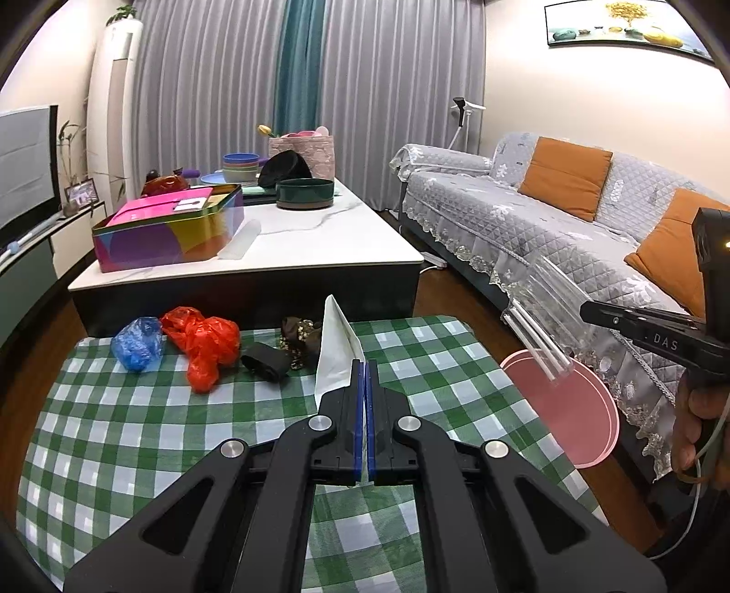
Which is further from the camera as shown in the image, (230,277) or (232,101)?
(232,101)

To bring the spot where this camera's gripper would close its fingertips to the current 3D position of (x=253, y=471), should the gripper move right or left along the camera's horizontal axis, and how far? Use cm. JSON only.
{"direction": "left", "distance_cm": 2.9}

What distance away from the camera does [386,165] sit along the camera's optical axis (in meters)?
2.096

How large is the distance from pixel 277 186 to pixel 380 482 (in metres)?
0.656

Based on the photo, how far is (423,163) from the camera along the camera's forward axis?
161.0cm

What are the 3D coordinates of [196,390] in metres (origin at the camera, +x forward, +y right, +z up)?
(0.281, -0.203, -0.112)

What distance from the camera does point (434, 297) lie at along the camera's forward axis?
1.135 meters

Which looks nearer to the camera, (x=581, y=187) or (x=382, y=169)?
(x=581, y=187)

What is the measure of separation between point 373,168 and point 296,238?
190.4cm

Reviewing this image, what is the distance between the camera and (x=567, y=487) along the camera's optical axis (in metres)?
0.188

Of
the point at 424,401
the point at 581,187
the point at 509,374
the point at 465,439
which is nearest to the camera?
the point at 465,439

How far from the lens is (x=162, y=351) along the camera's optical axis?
325 mm

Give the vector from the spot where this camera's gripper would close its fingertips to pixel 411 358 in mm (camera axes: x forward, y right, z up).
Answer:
(240, 62, -47)

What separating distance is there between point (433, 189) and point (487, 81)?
1570mm

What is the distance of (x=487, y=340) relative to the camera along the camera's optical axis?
0.904 metres

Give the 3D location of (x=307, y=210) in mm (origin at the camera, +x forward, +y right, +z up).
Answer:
(611, -132, 198)

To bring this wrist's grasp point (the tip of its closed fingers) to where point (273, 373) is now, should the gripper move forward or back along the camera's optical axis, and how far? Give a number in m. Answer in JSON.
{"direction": "forward", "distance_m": 0.161}

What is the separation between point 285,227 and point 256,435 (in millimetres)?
366

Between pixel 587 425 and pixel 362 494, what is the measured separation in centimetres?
44.0

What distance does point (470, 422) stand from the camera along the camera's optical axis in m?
0.281

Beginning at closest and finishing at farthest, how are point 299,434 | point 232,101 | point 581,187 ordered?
point 299,434, point 581,187, point 232,101

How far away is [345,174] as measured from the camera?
81.70 inches

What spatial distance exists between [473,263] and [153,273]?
1.064 meters

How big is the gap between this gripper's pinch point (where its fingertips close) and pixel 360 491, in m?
0.160

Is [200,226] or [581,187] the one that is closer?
[200,226]

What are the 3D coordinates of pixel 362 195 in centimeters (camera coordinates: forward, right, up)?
(219.6, -2.8, 84.0)

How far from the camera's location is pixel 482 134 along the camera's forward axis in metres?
2.014
